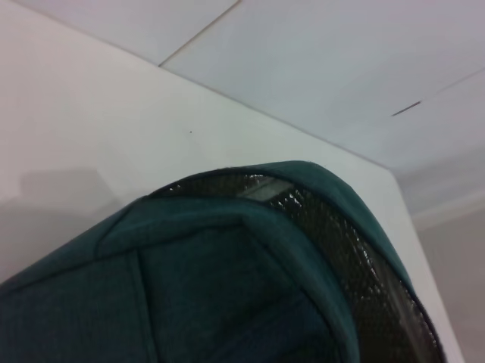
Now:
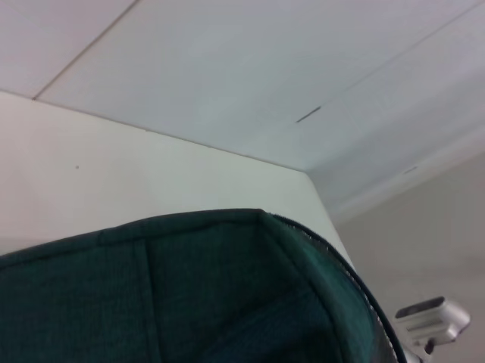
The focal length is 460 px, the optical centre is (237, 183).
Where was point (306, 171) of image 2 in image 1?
[392, 170]
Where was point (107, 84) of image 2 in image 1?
[223, 59]
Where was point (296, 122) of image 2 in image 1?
[392, 116]
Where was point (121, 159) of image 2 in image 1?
[225, 131]
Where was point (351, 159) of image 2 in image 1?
[441, 163]
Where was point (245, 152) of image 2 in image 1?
[335, 142]
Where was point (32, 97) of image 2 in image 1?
[158, 65]
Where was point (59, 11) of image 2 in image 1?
out of view
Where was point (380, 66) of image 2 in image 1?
out of view
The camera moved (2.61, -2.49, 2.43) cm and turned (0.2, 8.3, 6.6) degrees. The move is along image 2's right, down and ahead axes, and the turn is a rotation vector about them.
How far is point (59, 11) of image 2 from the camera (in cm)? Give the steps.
Match in image 1: out of view, so can't triangulate
Estimated depth ≈ 34.4 cm
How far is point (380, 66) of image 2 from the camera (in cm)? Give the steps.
Match in image 1: out of view, so can't triangulate
Estimated depth ≈ 61.5 cm
